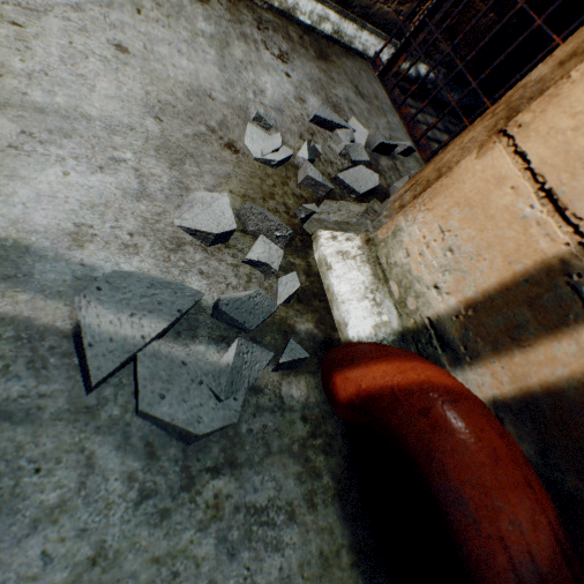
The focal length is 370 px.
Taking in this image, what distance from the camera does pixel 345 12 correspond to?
2.23 m

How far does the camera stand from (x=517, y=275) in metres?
0.82

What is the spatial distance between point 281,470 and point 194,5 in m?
1.95

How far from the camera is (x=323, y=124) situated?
1.68 meters

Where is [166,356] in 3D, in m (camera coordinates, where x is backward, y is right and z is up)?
(-0.78, -0.26, -0.13)

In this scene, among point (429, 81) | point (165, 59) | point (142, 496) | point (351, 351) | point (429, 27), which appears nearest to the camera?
point (142, 496)

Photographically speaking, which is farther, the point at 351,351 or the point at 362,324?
the point at 362,324

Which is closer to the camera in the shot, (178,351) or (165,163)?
(178,351)

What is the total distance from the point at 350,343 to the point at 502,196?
53cm

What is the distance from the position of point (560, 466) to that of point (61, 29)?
5.77ft

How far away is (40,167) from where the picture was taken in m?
0.86

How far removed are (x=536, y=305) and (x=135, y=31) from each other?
5.14ft

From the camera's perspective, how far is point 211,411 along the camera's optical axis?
0.76m

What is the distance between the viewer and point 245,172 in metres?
1.25

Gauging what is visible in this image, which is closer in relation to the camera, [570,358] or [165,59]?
[570,358]

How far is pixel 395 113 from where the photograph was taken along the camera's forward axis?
7.53 ft

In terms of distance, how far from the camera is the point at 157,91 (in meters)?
1.20

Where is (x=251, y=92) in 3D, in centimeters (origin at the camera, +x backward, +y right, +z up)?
(-151, -18, 86)

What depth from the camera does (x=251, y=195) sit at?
3.99ft

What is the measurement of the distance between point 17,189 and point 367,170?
1316 millimetres

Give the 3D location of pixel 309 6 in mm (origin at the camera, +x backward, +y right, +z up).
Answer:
(-2118, 106, 1740)

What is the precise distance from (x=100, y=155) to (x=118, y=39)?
0.59 meters

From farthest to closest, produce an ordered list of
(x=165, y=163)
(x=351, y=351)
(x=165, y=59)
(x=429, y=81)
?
(x=429, y=81) → (x=165, y=59) → (x=165, y=163) → (x=351, y=351)
